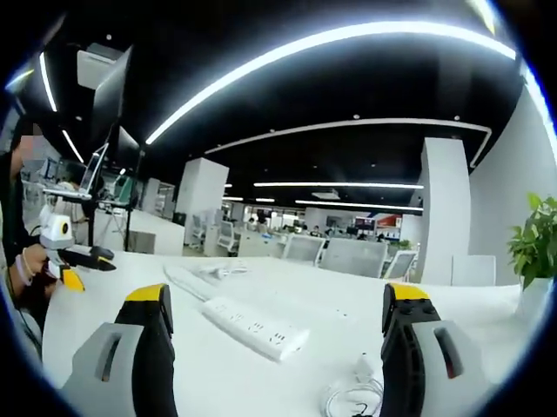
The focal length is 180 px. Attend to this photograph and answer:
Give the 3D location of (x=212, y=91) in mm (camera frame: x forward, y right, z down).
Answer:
(2003, -860, -1561)

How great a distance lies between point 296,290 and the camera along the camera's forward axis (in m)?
0.573

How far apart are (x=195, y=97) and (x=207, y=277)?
2.611m

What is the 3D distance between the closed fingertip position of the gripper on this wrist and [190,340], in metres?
0.227

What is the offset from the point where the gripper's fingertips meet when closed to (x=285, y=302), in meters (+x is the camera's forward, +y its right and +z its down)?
(0.328, 0.010, 0.204)

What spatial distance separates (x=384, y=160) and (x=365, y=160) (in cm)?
40.5

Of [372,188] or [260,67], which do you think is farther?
[372,188]

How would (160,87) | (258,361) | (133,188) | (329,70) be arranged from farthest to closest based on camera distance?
(160,87) → (329,70) → (133,188) → (258,361)

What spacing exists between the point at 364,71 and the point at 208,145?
12.308 ft

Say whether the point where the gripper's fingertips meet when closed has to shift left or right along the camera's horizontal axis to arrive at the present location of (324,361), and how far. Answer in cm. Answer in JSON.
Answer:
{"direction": "right", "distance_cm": 6.2}

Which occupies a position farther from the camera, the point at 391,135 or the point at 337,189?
the point at 337,189

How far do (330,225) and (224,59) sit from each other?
13.509ft

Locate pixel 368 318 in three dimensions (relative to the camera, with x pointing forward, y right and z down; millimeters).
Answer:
(368, 235, 285)

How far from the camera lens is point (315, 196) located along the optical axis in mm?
4672

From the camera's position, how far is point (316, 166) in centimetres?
431.7

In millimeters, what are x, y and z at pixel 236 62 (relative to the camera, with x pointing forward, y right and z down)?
(1737, -510, -1818)

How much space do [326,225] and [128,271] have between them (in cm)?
444.0

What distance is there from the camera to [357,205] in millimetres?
4364

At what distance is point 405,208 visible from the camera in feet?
13.253

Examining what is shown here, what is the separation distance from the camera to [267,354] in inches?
8.43

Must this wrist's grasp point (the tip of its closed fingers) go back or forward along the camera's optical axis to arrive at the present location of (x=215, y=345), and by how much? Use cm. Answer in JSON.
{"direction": "forward", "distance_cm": 8.8}

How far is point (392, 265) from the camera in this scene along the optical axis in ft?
4.360

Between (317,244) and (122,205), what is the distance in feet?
6.578

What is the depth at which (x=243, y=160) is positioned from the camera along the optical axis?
15.704 feet

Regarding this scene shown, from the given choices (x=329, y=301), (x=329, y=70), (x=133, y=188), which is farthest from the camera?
(x=329, y=70)

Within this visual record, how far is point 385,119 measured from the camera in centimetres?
211.3
